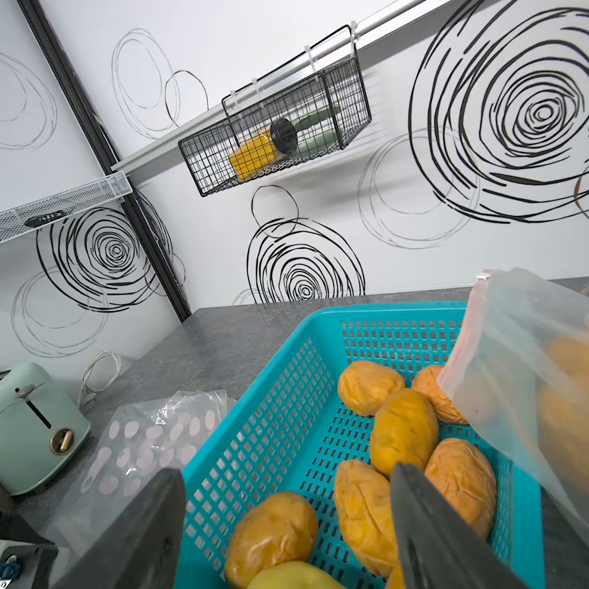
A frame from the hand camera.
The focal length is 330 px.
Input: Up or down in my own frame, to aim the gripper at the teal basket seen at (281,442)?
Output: Down.
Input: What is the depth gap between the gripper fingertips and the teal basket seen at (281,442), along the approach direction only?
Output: 0.206 metres.
